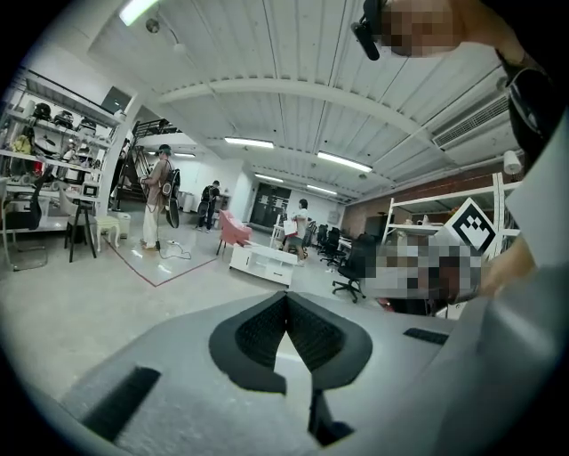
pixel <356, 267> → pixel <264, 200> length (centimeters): 378
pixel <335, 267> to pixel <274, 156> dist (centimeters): 391
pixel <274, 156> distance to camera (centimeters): 397
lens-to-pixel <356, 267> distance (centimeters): 223
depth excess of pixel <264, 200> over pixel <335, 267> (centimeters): 114
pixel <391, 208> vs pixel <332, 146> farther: pixel <332, 146>
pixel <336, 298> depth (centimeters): 193
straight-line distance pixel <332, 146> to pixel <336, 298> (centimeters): 310
